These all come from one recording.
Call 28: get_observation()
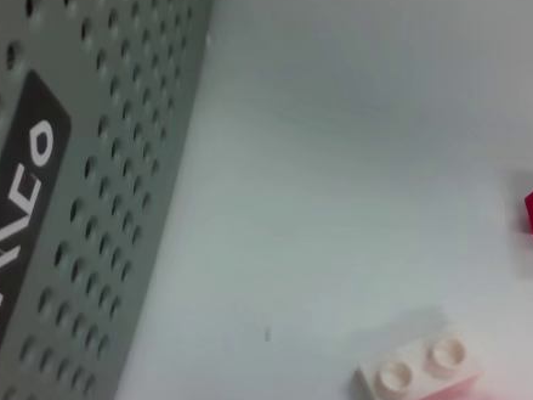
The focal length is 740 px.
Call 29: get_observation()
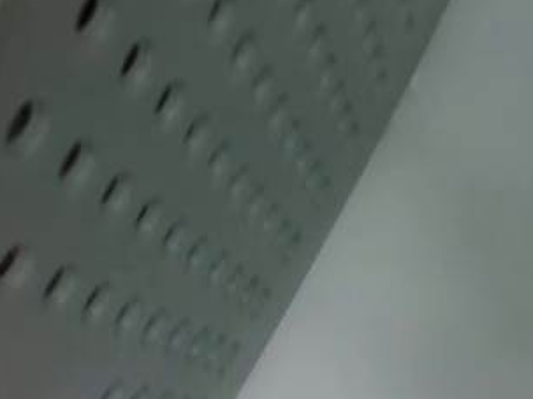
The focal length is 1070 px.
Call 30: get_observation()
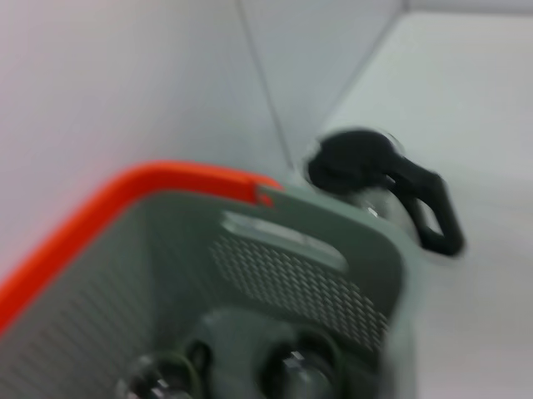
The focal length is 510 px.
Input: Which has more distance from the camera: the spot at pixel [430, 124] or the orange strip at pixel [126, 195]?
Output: The spot at pixel [430, 124].
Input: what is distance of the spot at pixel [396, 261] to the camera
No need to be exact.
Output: Approximately 285 mm.
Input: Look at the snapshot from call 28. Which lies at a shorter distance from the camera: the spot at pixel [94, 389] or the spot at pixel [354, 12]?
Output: The spot at pixel [94, 389].
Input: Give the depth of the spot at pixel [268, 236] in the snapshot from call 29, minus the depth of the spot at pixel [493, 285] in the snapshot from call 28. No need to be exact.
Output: -65 mm.
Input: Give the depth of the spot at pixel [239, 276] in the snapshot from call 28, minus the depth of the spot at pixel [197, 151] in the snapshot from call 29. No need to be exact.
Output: 112 mm.
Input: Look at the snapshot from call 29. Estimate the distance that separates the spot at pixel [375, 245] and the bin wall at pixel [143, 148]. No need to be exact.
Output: Approximately 110 mm.
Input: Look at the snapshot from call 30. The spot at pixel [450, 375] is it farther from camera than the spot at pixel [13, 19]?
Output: Yes.
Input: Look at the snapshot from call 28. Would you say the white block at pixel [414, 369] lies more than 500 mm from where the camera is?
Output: No.
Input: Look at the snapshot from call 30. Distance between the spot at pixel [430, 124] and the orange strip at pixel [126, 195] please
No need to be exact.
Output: Approximately 383 mm.
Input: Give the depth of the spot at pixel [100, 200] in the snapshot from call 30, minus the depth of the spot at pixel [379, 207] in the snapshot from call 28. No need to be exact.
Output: 157 mm.
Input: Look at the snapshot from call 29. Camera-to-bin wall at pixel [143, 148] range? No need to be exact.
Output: Approximately 103 mm.
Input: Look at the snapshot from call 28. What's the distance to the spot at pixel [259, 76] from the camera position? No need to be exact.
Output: Approximately 257 mm.
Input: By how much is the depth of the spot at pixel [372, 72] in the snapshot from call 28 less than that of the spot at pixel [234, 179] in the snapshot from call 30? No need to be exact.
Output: 100 mm.
